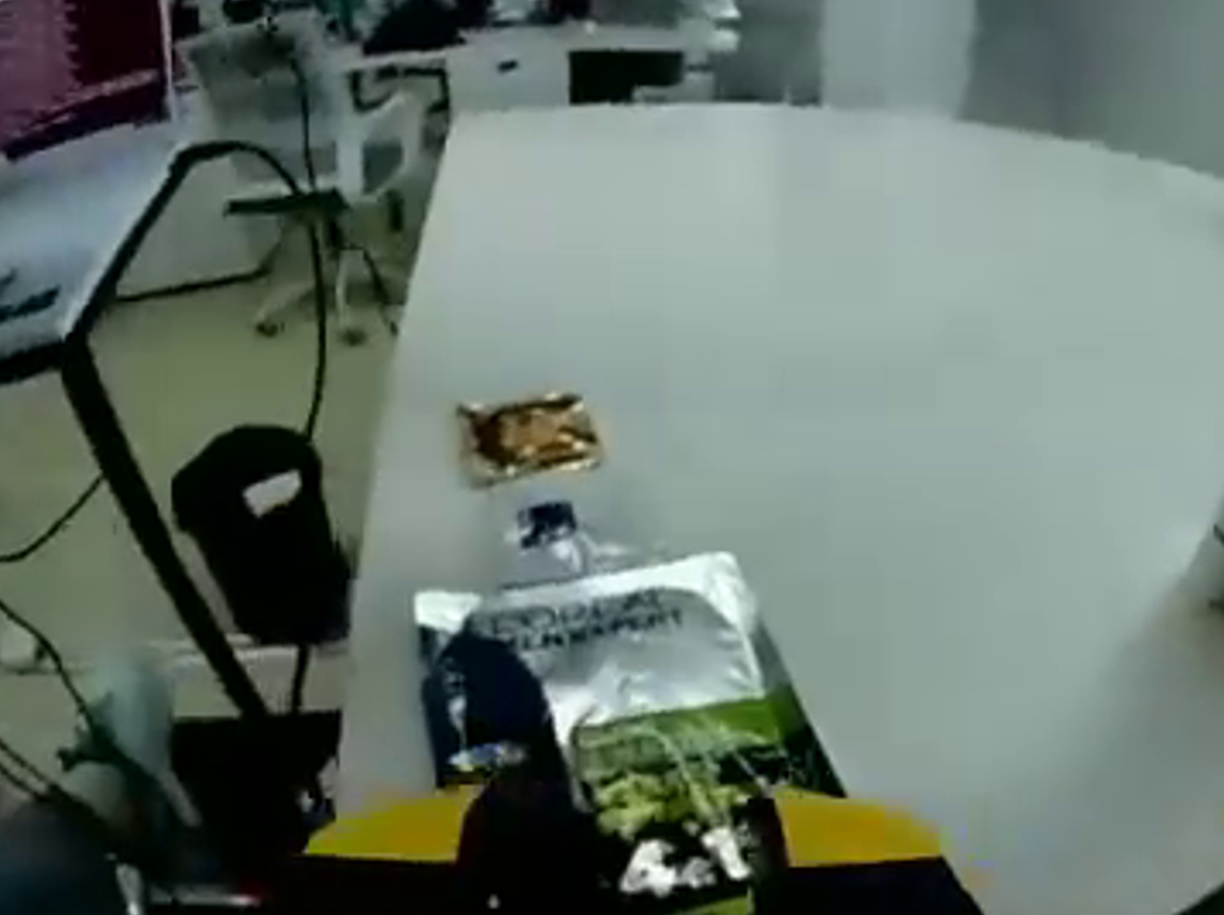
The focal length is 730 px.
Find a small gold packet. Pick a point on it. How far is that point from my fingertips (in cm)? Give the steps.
Where the fingertips would meet: pixel (610, 748), depth ~ 12.4 cm
Small gold packet: pixel (546, 433), depth ~ 33.8 cm
Forward = object depth - fingertip depth = 33.8 - 12.4 = 21.4 cm
Right of the fingertips ~ -3.4 cm
Down from the fingertips ~ -6.7 cm
Total distance = sqrt(forward**2 + right**2 + down**2) = sqrt(21.4**2 + (-3.4)**2 + (-6.7)**2) = 22.7 cm
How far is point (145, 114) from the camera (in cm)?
32.5
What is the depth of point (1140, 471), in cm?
31.4
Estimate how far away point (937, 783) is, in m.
0.194
